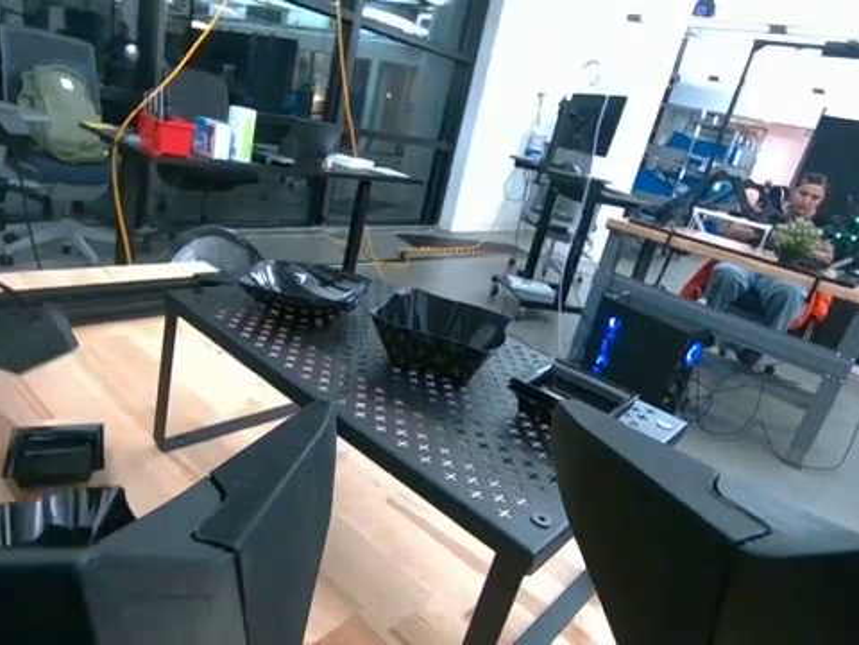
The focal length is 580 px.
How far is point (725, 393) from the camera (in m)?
2.96
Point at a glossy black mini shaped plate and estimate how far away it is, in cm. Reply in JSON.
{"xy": [435, 343], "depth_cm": 37.0}
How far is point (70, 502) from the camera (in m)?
0.35
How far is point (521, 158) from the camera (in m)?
3.62
